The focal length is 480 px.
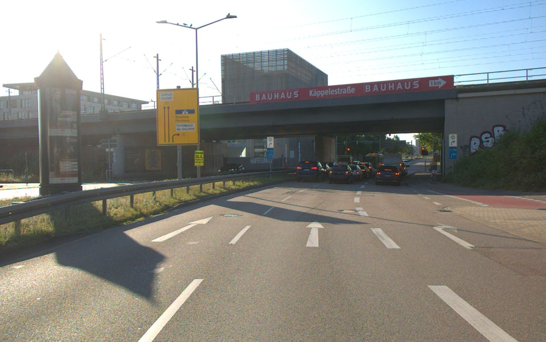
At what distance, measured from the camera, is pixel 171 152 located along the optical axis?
6434cm

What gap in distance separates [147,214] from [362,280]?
9237 mm

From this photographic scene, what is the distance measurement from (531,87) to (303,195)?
20671 mm

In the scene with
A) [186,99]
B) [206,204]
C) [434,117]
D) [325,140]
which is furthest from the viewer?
[325,140]

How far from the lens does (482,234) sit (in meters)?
10.9

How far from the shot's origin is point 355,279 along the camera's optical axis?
667 centimetres

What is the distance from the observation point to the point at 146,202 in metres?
16.6

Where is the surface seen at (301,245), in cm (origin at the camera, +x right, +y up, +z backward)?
(56, -142, -951)

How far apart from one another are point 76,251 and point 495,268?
6.93m

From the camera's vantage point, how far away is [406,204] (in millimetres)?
19415

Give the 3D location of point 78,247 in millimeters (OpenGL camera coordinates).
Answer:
(-3600, -1352, -8856)

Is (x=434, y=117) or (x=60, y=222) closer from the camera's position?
(x=60, y=222)

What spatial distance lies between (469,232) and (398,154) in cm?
4014

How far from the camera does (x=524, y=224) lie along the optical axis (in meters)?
12.7

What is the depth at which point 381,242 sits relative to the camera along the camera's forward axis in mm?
9835

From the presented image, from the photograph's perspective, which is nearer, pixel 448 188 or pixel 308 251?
pixel 308 251

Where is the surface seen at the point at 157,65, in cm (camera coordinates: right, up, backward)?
(-1515, 1323, -6265)

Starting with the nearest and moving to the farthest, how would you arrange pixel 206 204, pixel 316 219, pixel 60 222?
1. pixel 60 222
2. pixel 316 219
3. pixel 206 204

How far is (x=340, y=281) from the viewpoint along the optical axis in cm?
658

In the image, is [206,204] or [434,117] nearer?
[206,204]

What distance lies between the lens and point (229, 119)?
48.1 metres

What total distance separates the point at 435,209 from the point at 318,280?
12.5 m

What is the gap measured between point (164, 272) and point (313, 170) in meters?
32.9
